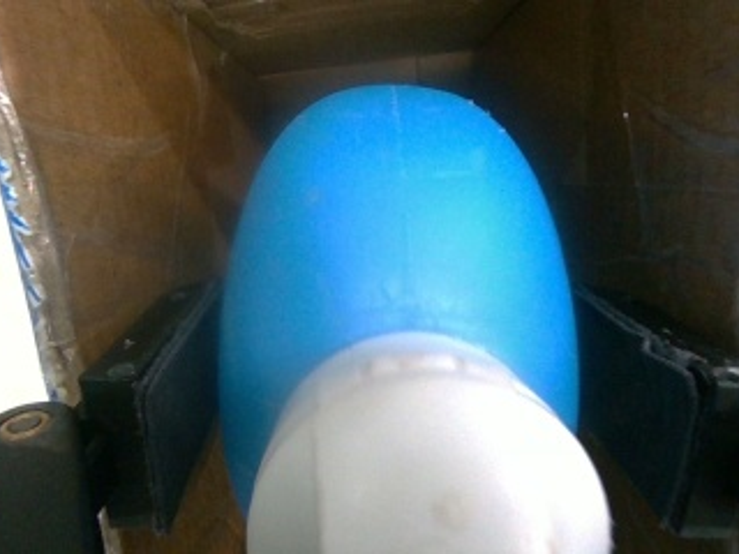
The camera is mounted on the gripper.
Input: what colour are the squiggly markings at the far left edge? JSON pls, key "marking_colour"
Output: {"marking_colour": "blue"}
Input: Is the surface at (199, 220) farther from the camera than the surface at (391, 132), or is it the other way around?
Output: the surface at (199, 220)
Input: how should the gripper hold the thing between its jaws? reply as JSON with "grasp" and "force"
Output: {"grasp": "close the jaws on both sides of the body", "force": "gentle but firm, so it isn't squashed"}
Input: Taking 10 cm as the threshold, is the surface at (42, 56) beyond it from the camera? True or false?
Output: false
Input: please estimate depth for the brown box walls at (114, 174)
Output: about 8 cm
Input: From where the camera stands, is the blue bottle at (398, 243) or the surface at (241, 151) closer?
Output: the blue bottle at (398, 243)
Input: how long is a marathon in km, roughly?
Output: A marathon is about 42.2 km long.
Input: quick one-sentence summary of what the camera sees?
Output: A blue bottle with a white cap sits between two black gripper jaws, with brown cardboard box walls around it.
